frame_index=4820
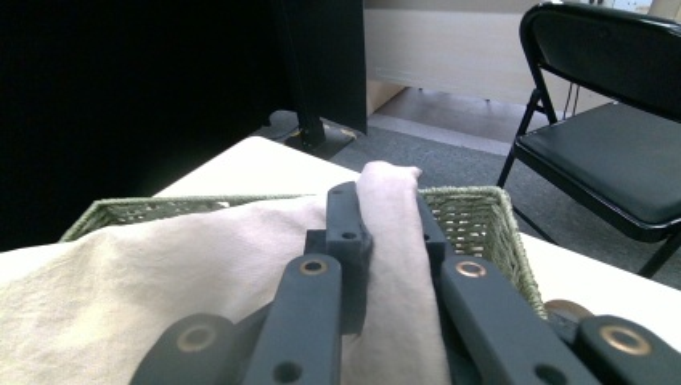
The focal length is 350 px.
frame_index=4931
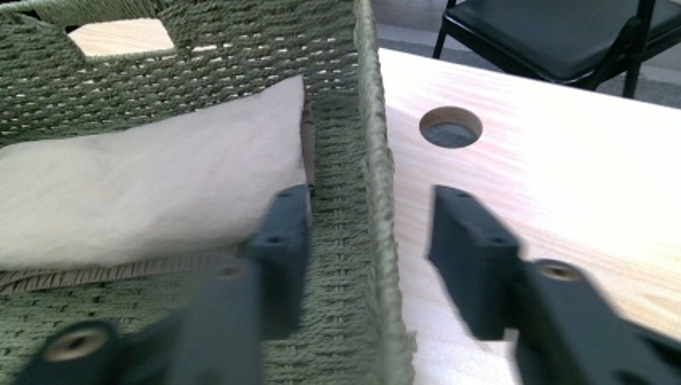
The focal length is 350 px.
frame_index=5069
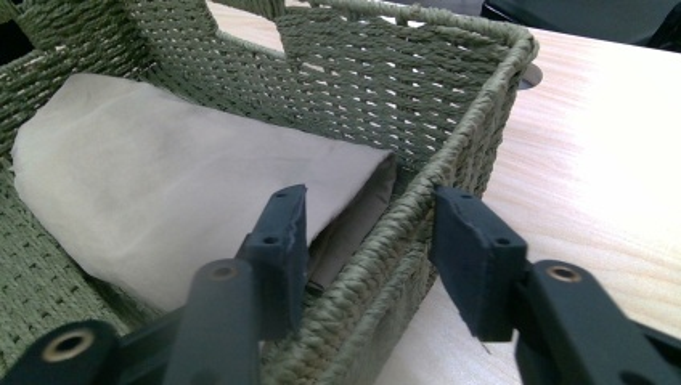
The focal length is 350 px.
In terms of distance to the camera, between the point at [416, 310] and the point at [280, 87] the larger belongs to the point at [280, 87].
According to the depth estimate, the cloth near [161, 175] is 9.2in from the camera.
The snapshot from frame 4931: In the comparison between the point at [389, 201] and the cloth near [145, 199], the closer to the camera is the point at [389, 201].
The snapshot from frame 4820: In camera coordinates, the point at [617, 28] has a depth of 22.1in.
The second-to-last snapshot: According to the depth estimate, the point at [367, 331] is 7.7in from the camera.
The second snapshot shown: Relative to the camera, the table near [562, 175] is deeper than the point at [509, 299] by 6.6in.
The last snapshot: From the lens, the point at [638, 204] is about 8.6in away.
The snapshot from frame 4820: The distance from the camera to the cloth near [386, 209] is 3.7in.
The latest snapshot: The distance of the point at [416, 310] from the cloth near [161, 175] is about 7.3in.
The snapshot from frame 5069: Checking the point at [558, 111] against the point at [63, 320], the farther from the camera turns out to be the point at [558, 111].
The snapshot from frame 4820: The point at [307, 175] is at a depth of 20.9in.
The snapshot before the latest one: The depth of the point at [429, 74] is 13.0in.
